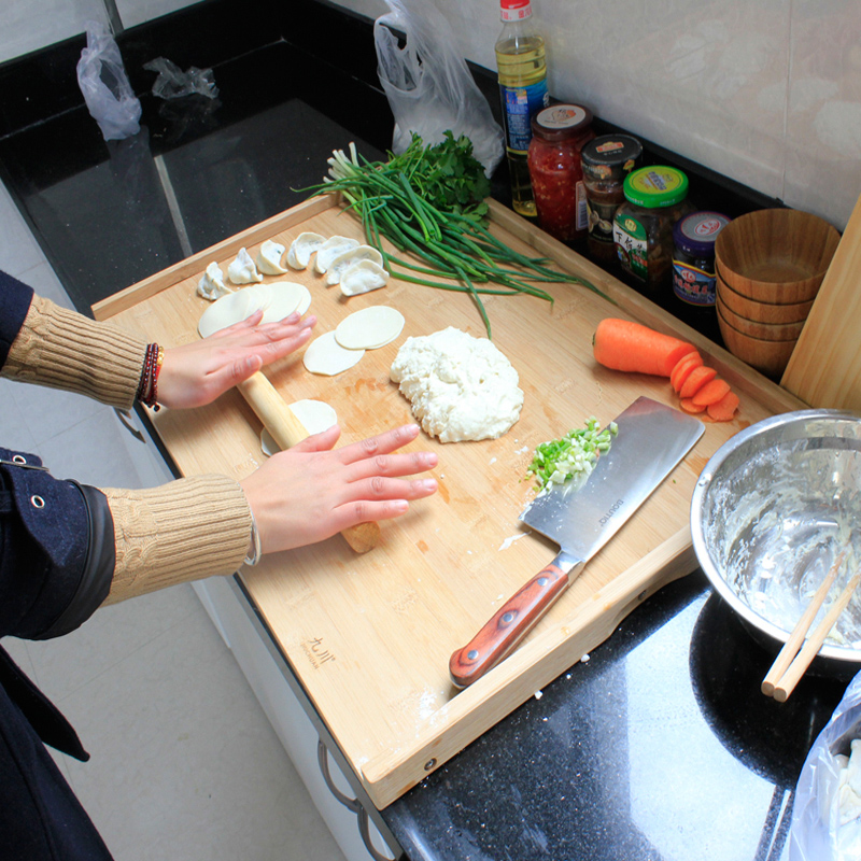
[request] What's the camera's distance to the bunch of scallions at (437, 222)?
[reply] 1299 mm
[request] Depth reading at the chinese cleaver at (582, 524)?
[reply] 976 mm
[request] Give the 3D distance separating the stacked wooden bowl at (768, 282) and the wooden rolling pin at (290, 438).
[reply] 459 mm
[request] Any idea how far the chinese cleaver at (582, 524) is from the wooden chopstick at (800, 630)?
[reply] 219 mm
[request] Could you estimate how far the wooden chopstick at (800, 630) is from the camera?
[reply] 815 mm
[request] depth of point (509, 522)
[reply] 1009 mm
